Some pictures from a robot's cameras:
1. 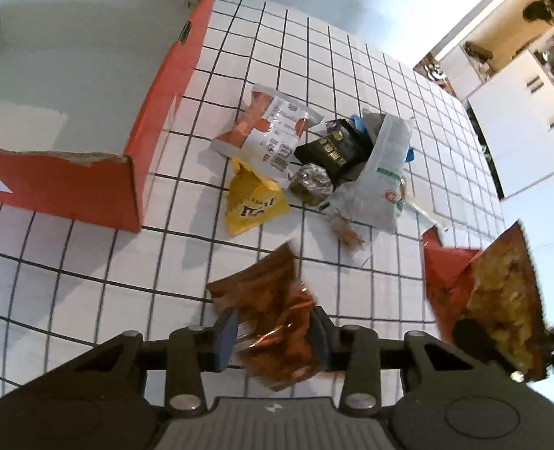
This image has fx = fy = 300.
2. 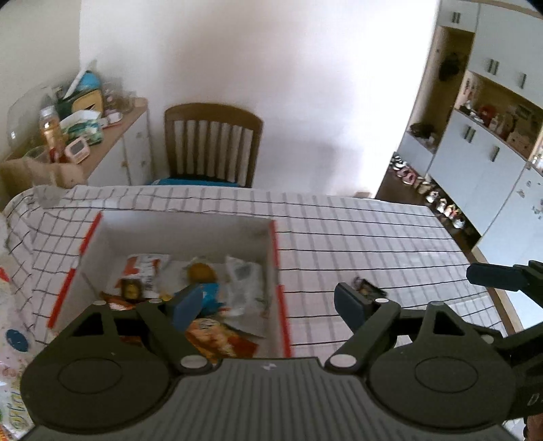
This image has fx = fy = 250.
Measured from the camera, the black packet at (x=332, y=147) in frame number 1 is 27.9 cm away.
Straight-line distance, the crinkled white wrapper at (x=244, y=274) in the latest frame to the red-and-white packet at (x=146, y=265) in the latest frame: 15.5 cm.
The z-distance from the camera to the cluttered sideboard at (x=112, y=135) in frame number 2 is 69.6 cm.
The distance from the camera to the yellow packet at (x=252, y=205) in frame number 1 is 21.8 cm.
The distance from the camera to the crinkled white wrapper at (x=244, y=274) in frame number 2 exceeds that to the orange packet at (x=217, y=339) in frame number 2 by 12.1 cm.
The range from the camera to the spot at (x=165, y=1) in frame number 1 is 20.8 cm.
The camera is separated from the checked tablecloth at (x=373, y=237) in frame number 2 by 53.3 cm.
